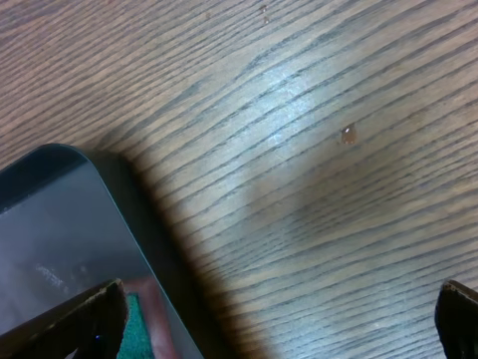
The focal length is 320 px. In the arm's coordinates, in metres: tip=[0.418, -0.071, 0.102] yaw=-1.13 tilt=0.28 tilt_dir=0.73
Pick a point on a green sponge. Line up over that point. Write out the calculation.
Green sponge: at (135, 343)
Spot straight below the gripper: (295, 207)
Offset right in the picture ≈ -0.108 m
Offset up in the picture ≈ -0.098 m
Picture right, in the arm's axes = (cos(yaw), sin(yaw)) = (cos(-1.13), sin(-1.13)) = (0.427, -0.904)
Picture up, in the arm's axes = (-sin(yaw), cos(yaw)) = (0.904, 0.427)
Move = offset right * picture right + offset up * picture up = -0.108 * (0.427, -0.904) + (-0.098) * (0.904, 0.427) = (-0.135, 0.056) m
Target = tip + move = (0.418, -0.071) + (-0.135, 0.056) = (0.283, -0.015) m
Distance to move = sqrt((-0.135)^2 + 0.056^2) = 0.146 m
Lined up before the move (within 0.02 m)? 0.146 >= 0.02, so no
